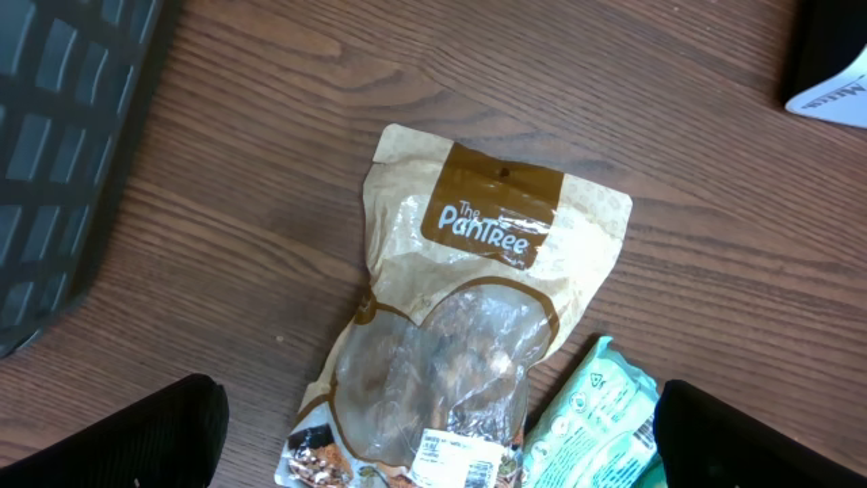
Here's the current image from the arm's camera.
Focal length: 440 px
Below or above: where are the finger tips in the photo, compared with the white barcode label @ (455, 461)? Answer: above
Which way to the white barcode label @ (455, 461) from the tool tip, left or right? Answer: right
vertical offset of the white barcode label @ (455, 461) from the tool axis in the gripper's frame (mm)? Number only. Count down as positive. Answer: 147
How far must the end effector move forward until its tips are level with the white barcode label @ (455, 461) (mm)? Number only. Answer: 99
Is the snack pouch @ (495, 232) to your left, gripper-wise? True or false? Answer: false
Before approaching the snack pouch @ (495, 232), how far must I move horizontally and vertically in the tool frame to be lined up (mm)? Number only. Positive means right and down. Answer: 35, 32
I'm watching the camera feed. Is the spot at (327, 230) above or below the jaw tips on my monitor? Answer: above
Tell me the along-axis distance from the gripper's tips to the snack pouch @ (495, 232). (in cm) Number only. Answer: 16
